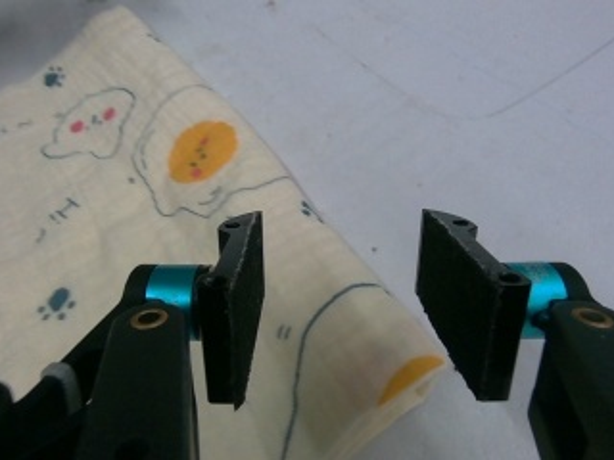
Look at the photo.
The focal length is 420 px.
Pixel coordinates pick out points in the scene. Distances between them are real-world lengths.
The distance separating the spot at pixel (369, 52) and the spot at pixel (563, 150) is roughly 108 mm.
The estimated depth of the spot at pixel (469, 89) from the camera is 195 mm.
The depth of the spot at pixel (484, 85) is 195 mm.
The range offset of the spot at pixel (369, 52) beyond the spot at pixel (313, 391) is 99 mm.
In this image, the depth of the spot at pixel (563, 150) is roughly 168 mm.
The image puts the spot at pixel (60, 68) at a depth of 273 mm.
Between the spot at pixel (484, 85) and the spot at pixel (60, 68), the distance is 263 mm.
